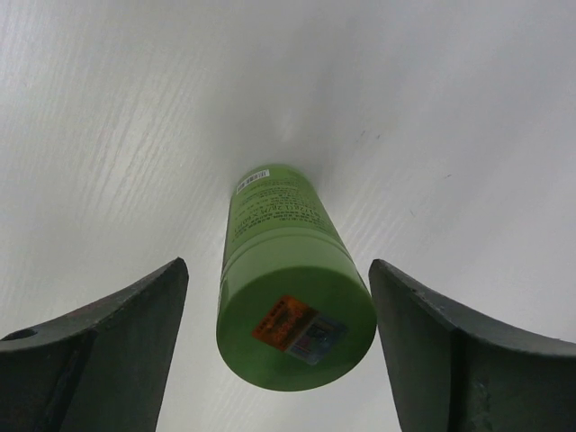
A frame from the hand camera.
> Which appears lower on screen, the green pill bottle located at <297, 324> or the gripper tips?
The green pill bottle located at <297, 324>
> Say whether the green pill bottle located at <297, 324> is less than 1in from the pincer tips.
No
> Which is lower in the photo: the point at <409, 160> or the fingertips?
The fingertips
